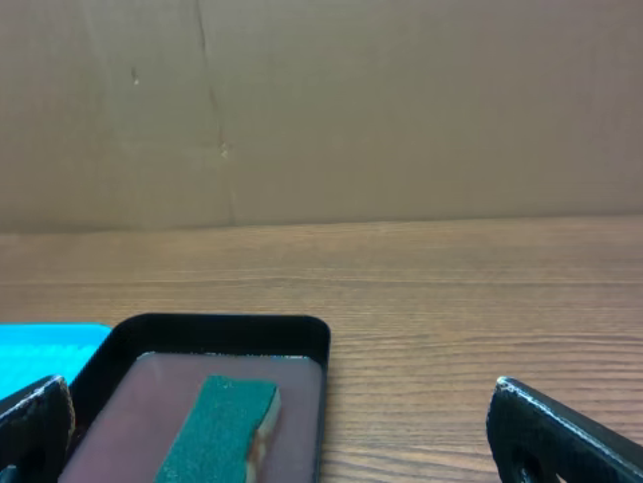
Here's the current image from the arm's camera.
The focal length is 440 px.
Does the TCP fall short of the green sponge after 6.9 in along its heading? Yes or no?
No.
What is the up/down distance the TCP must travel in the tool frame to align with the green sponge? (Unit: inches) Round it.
You need 6 in down.
